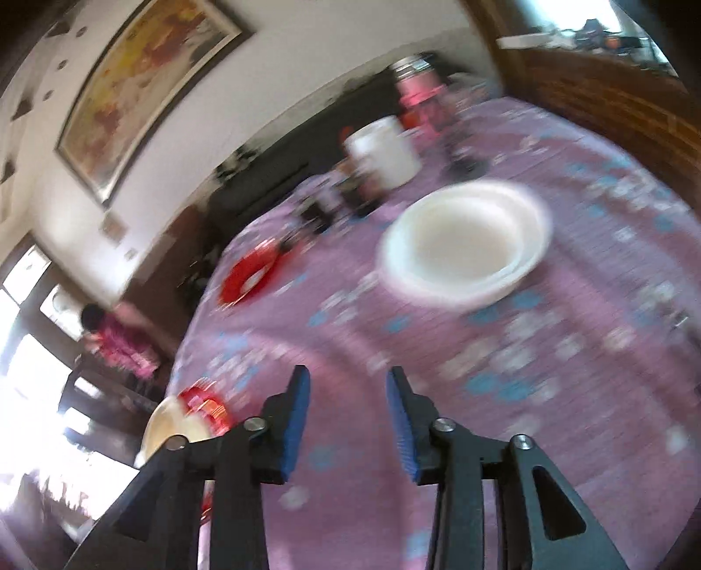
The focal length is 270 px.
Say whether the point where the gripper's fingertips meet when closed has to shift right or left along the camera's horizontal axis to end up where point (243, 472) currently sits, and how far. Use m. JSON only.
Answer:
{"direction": "left", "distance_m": 0.028}

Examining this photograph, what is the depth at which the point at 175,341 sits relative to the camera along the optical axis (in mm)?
1281

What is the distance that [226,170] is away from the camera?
4.921ft

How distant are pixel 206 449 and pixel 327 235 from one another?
41.5 centimetres

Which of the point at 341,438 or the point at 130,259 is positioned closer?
the point at 341,438

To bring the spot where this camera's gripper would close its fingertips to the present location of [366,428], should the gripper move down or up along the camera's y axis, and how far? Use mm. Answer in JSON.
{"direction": "down", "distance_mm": 69}

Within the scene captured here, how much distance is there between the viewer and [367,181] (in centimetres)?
39.5

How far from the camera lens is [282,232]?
58.2cm

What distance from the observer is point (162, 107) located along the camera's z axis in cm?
113.1

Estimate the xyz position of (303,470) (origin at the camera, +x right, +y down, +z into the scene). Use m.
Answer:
(-0.040, 0.155, 0.212)

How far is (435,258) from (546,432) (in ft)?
0.623

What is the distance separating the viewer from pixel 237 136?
4.615ft

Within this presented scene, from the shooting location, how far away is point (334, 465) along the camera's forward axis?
201 millimetres

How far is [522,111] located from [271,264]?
607 millimetres

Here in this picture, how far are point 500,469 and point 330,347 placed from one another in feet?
0.775

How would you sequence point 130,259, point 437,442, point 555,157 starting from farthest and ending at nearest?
point 130,259
point 555,157
point 437,442

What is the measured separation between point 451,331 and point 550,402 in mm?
108

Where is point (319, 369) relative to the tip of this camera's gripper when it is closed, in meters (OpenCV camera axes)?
(-0.029, 0.034, 0.149)

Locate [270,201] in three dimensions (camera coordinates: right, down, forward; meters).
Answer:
(-0.452, -0.609, 1.497)

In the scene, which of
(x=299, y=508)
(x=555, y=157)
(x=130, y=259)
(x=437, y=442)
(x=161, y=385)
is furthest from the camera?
(x=130, y=259)

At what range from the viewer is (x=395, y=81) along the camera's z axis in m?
1.044

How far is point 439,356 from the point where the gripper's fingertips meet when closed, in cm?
11.5

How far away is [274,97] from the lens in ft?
4.111

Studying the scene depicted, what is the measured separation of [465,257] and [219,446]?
0.260m

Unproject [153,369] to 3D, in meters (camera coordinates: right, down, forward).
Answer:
(-1.228, 0.426, 1.354)

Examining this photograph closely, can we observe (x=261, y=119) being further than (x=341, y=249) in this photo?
Yes

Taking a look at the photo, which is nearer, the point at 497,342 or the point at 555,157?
the point at 497,342
